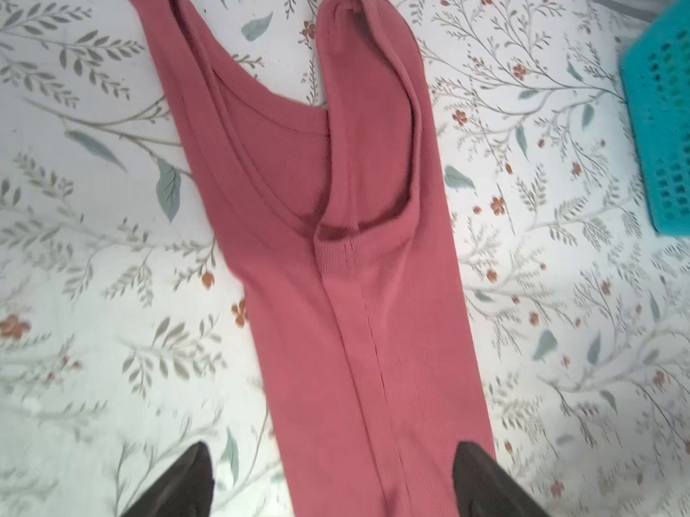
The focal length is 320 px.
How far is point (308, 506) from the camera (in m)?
0.219
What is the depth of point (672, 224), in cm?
32.5
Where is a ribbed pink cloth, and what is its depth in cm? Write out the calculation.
Location: (320, 186)
Edges: (246, 294), (450, 229)
Apparent span = √((450 − 246)² + (294 − 229)²) = 214 px
Actual span ≈ 17.1 cm
Distance = focal length × actual span ÷ apparent span = 320 × 17.1 ÷ 214 = 25.6 cm
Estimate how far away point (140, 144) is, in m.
0.212
